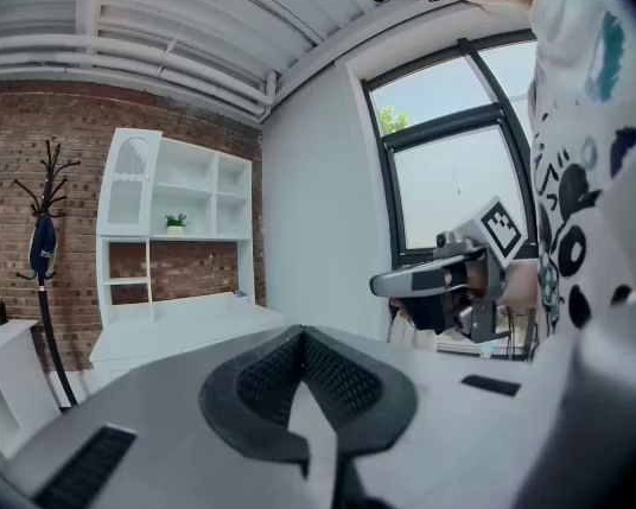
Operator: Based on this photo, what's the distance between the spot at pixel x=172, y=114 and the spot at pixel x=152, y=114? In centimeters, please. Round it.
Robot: Approximately 18 centimetres.
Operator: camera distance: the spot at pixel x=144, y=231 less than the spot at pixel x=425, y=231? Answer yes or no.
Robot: Yes.
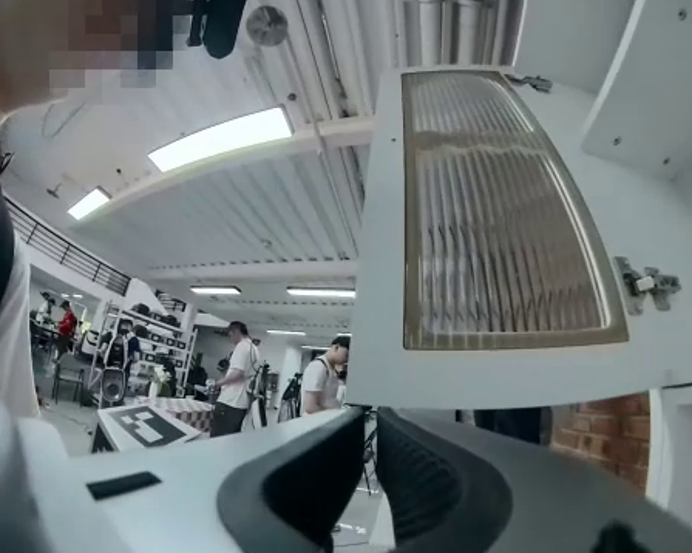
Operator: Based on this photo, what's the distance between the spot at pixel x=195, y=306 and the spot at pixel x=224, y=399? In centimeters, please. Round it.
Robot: Approximately 293 centimetres.
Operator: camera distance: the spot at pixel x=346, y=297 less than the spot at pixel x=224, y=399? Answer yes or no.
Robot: No.
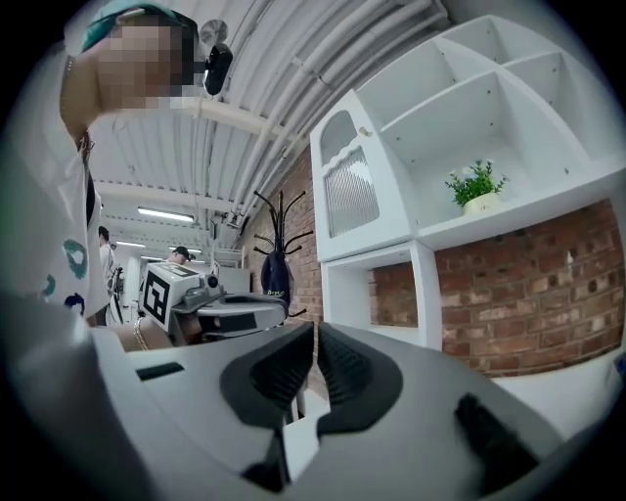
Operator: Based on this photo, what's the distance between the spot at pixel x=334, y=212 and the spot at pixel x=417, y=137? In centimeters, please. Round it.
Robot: Approximately 36 centimetres.
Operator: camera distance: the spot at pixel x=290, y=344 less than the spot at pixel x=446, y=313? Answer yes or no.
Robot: Yes.
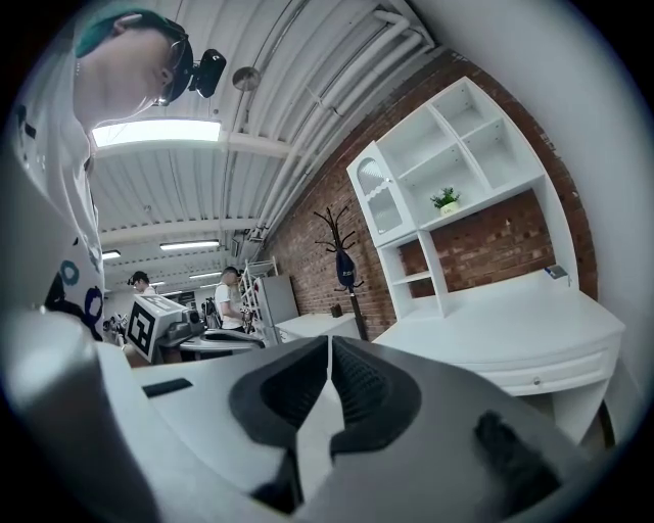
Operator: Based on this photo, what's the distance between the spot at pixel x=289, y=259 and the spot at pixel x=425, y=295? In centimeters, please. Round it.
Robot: Approximately 233 centimetres.
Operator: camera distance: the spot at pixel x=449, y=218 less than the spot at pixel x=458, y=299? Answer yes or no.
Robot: Yes.
